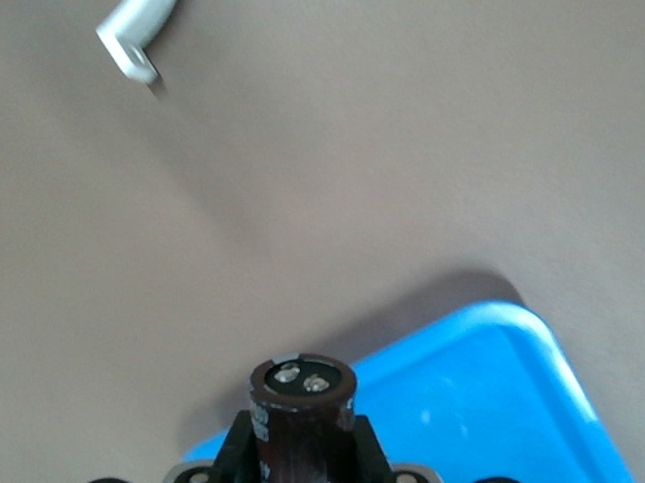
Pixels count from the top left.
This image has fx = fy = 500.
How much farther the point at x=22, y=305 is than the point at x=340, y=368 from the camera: 20.4 centimetres.
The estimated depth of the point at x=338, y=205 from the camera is 30.2 centimetres.
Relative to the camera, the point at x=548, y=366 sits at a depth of 28.1 centimetres.
